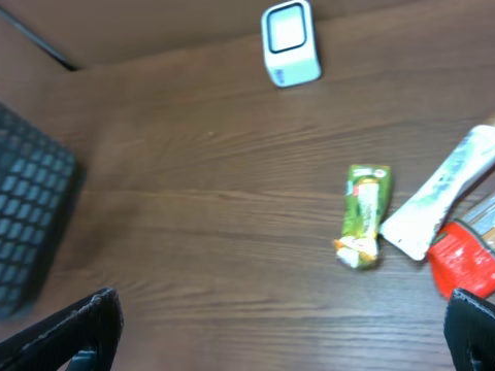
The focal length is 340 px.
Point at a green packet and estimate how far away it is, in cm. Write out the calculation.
Position in the image: (370, 178)
Endpoints: (353, 267), (372, 165)
Span in the image = √((372 - 353)² + (267 - 165)²) = 104 px
True span ≈ 13.6 cm
Depth = focal length × true span / span in the image = 340 × 13.6 / 104 = 44.5 cm
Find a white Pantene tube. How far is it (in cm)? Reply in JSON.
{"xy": [409, 228], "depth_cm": 40.9}
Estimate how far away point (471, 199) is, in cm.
42.8
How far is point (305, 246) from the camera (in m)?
0.48
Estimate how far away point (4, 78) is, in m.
0.91
